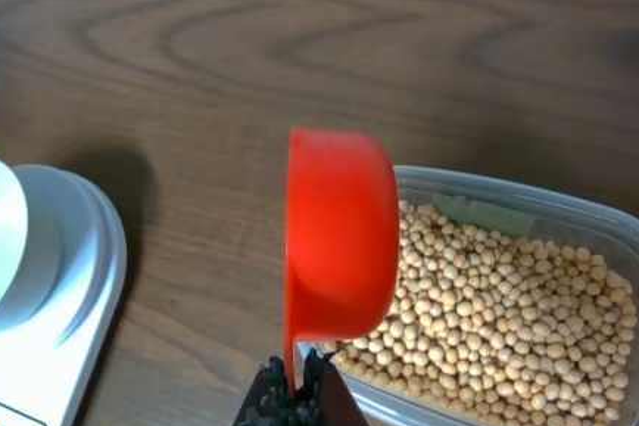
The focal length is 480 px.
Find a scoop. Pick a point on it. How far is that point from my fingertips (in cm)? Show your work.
Where the fingertips would meet: pixel (282, 410), depth ≈ 9.5 cm
Scoop: pixel (342, 213), depth ≈ 9.4 cm
Forward = object depth - fingertip depth = 9.4 - 9.5 = -0.1 cm
Right of the fingertips ≈ 1.2 cm
Down from the fingertips ≈ -3.9 cm
Total distance = sqrt(forward^2 + right^2 + down^2) = sqrt((-0.1)^2 + 1.2^2 + (-3.9)^2) = 4.1 cm
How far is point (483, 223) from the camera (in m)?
0.241
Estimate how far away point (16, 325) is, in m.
0.293
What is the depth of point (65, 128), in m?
0.394
